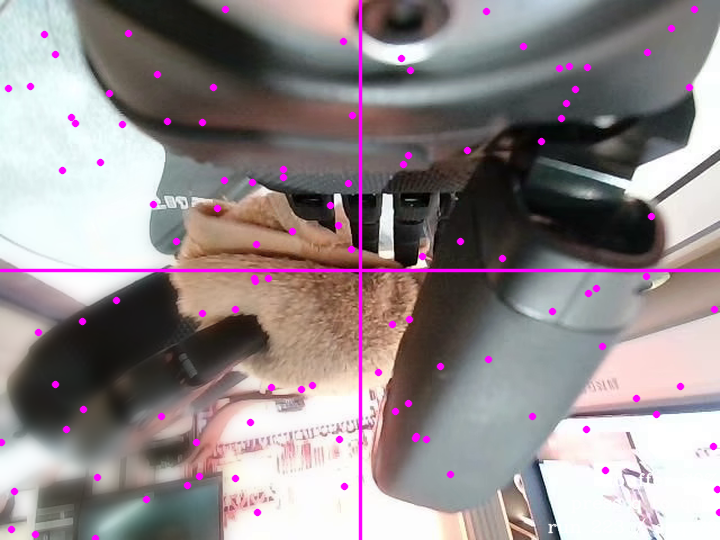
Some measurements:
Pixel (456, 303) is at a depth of 6.1 cm.
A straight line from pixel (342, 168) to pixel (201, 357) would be 12.7 cm long.
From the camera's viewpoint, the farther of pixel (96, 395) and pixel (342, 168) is pixel (96, 395).
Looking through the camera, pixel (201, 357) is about 15.6 cm away.
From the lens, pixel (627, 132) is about 5.3 cm away.
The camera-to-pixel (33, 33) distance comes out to 54.5 cm.
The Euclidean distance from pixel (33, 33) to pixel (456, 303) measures 87.1 cm.
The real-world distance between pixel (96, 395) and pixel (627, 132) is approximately 22.0 cm.
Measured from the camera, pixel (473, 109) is 4.8 cm away.
